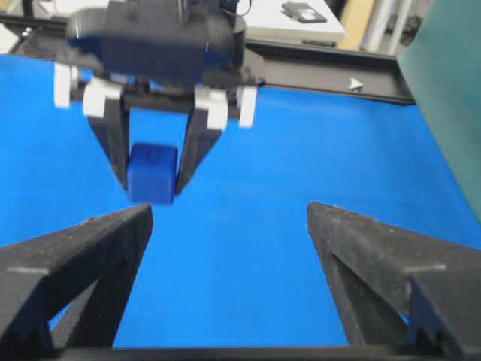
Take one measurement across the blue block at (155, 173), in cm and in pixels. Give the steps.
True size ≈ 3.2 cm
Opposite edges: (127, 172), (175, 174)
Size in pixels = √((175 - 127)² + (174 - 172)²) = 48 px
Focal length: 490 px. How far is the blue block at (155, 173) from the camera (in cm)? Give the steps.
Depth = focal length · true size / size in pixels = 490 · 3.2 / 48 = 32.7 cm
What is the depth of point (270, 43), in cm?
87.6
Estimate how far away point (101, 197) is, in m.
0.548
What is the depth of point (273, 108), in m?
0.732
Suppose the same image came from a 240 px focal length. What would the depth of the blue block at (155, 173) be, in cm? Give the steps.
Depth = focal length · true size / size in pixels = 240 · 3.2 / 48 = 16.0 cm
